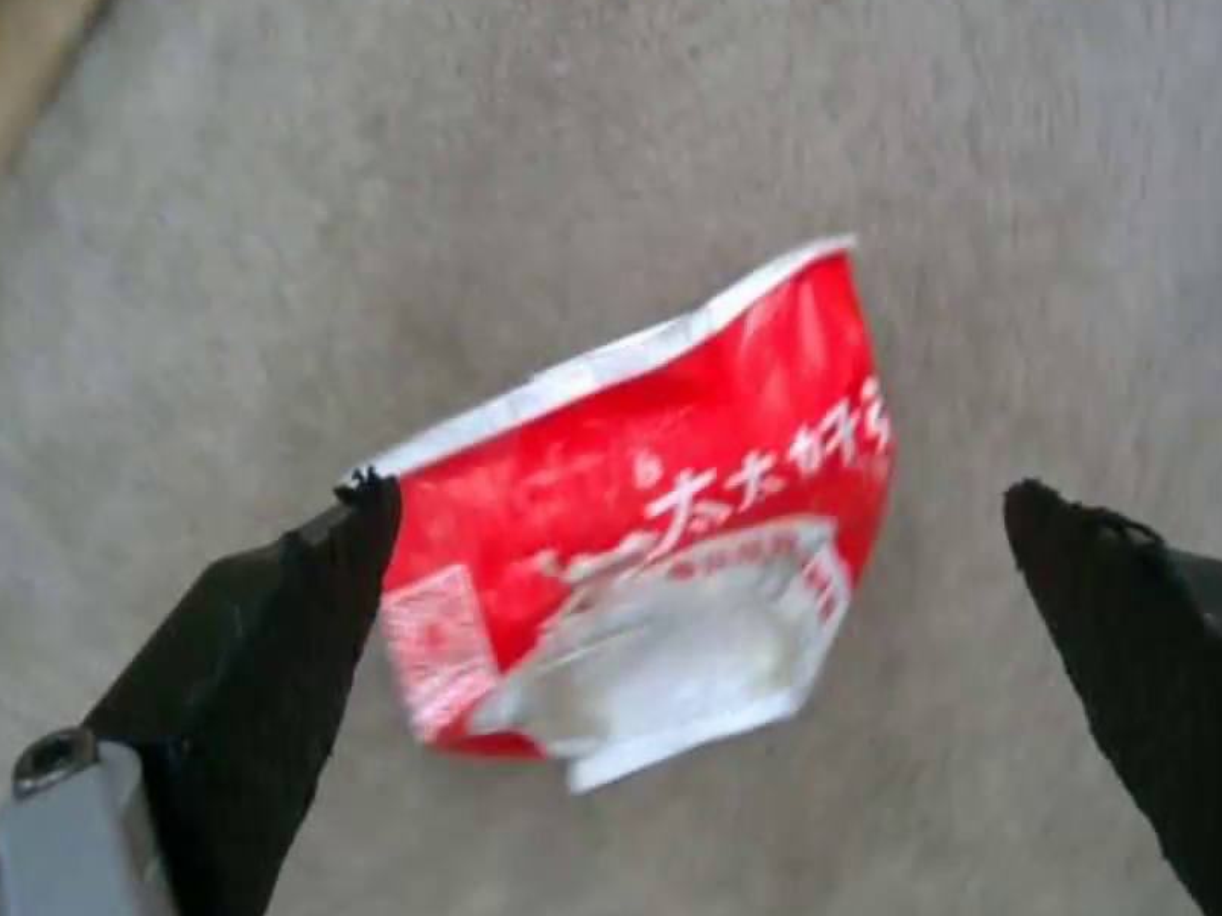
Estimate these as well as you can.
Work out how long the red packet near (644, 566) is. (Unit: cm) Approx. 15.2 centimetres.
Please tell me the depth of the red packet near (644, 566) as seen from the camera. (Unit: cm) Approx. 20.9 centimetres.
